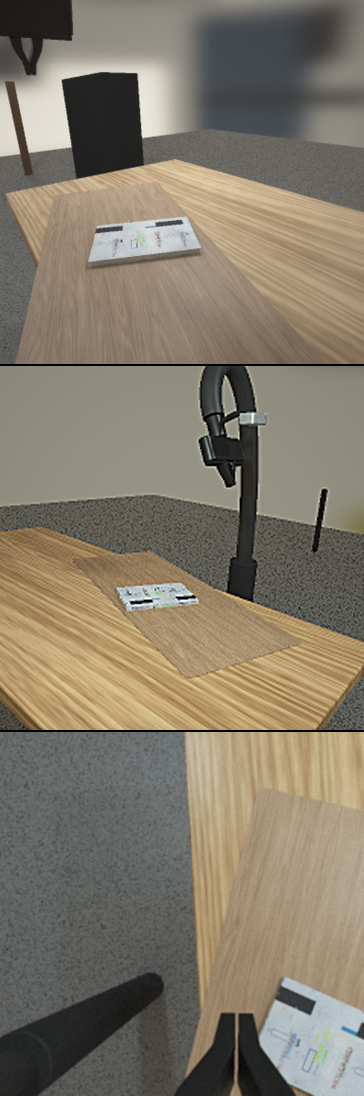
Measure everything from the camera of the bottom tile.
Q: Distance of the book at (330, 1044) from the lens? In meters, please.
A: 0.375
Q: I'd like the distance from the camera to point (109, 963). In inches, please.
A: 42.3
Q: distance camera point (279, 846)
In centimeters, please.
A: 41.2
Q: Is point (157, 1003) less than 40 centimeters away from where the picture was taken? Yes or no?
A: No.
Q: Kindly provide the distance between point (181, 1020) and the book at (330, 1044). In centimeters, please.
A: 69.6
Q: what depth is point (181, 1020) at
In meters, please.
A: 1.020
